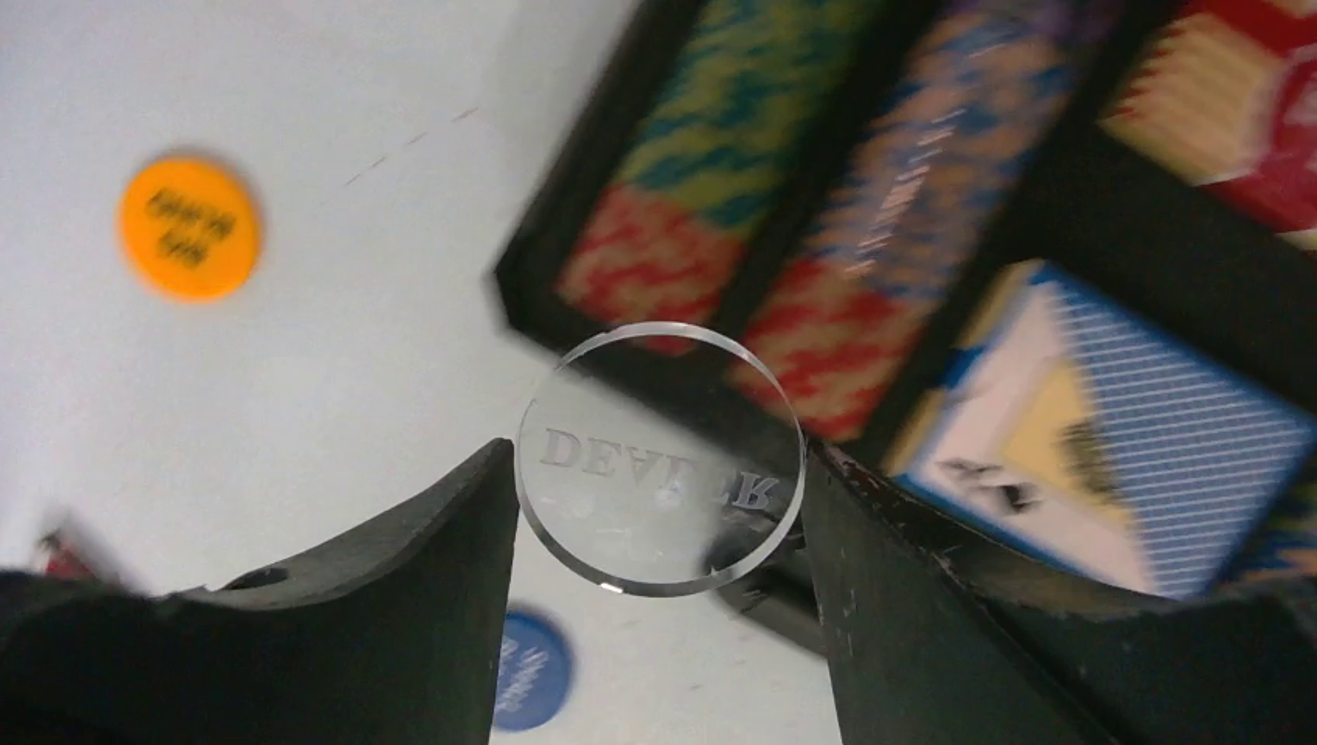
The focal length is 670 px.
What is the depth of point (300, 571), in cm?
7.6
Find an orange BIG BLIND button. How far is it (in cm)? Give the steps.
Position in the image: (190, 225)
Edges: (189, 159), (189, 298)
Span in pixels = 298 - 159 = 139 px
Real span ≈ 4.8 cm
Distance from the camera = focal length × real span / span in pixels = 670 × 4.8 / 139 = 23.1 cm
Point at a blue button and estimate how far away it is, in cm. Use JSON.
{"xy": [533, 652], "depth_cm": 25.4}
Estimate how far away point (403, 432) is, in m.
0.24
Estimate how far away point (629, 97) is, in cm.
17.3
